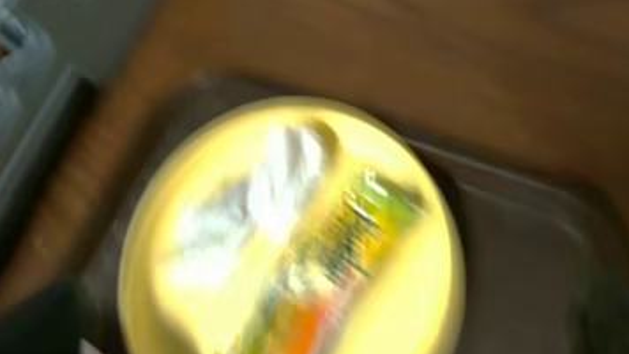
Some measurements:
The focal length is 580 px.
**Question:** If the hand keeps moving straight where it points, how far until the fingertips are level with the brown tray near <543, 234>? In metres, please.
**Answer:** The forward distance from the fingertips along the approach axis to the brown tray near <543, 234> is 0.175 m.

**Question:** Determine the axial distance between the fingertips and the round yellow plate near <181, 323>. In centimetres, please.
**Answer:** The along-axis distance from the fingertips to the round yellow plate near <181, 323> works out to 16.8 cm.

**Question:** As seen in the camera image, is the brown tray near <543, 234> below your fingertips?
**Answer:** No.

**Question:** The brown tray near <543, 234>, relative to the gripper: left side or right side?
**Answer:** The lateral correction needed for the brown tray near <543, 234> is to the right.

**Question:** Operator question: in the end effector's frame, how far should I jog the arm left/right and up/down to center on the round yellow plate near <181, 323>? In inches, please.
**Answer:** The sideways and vertical offset from the gripper's axis to the round yellow plate near <181, 323> is 3.1 in to the left and 6.6 in down.

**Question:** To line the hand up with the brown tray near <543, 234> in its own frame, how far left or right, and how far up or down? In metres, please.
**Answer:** The sideways and vertical offset from the gripper's axis to the brown tray near <543, 234> is 0.116 m to the right and 0.112 m down.

